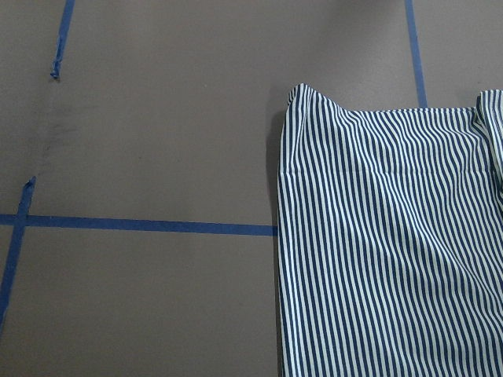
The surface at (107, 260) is 0.0 in above the work surface.
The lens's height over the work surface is 13.5 in.
